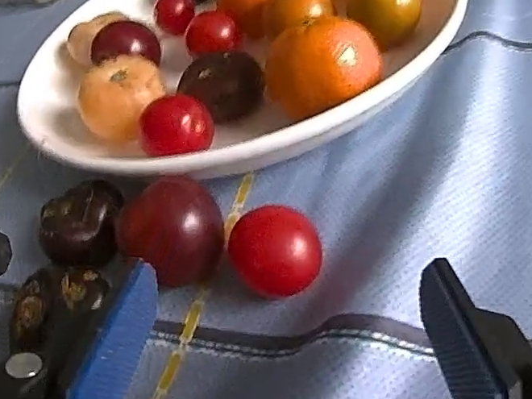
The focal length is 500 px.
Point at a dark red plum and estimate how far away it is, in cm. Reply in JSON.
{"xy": [170, 230], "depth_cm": 16.3}
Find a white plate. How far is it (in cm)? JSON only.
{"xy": [444, 17], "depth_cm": 22.1}
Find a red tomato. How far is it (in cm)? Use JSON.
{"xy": [273, 249], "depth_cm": 15.9}
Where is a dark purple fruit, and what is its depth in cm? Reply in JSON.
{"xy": [80, 221], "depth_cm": 19.0}
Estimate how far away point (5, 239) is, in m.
0.17
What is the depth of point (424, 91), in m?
0.23
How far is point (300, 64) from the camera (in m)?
0.19
